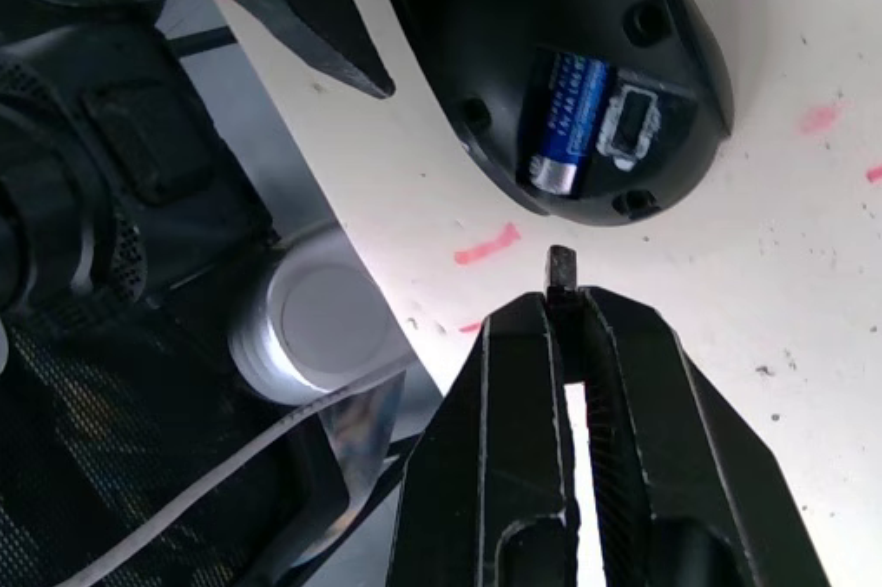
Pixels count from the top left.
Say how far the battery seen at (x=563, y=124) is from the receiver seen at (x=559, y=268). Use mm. 53 mm
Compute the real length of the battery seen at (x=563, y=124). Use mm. 31 mm
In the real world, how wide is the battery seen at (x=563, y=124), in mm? 10 mm
